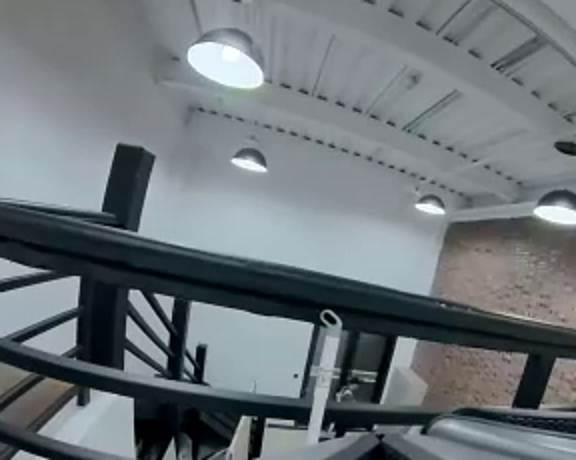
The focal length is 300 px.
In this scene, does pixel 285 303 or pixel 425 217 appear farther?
pixel 425 217

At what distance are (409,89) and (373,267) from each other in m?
3.52

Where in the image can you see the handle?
(321, 379)

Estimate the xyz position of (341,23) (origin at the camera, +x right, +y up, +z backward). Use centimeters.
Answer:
(31.1, 156.8, -211.3)

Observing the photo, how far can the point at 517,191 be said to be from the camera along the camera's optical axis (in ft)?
13.80

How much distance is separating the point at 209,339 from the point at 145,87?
4.03 m

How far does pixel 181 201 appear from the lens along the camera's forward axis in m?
5.49

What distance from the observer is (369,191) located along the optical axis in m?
5.78

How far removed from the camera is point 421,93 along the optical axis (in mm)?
3116

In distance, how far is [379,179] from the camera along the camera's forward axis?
19.043 feet

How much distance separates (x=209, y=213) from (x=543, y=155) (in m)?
5.29

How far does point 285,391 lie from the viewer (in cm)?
548.5

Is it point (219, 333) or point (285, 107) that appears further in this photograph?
point (219, 333)

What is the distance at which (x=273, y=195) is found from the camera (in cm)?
564.9

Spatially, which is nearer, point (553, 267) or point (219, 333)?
point (553, 267)

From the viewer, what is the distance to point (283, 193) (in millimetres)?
5662

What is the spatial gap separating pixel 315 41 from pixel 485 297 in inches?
177.18

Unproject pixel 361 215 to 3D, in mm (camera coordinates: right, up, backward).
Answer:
(1383, 316, -5752)
